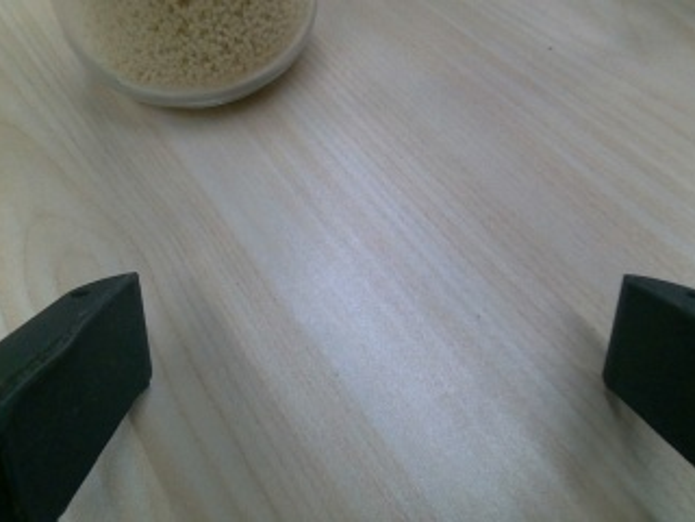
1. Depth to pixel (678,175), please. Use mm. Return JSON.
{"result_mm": 158}
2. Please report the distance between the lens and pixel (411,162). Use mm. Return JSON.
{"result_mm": 159}
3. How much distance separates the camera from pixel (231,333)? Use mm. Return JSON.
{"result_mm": 131}
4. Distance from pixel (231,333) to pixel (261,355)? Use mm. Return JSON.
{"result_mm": 11}
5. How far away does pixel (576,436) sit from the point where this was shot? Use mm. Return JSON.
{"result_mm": 121}
